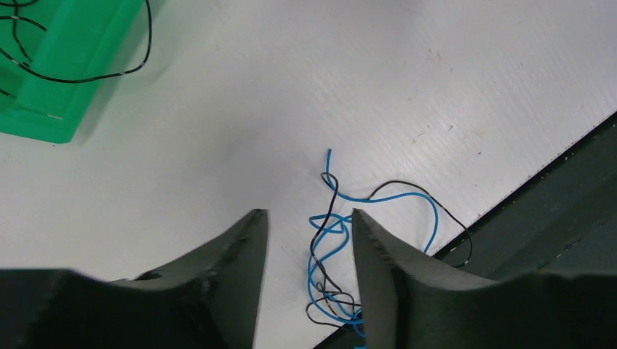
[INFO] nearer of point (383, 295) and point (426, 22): point (383, 295)
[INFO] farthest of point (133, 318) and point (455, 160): point (455, 160)
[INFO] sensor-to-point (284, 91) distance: 8 inches
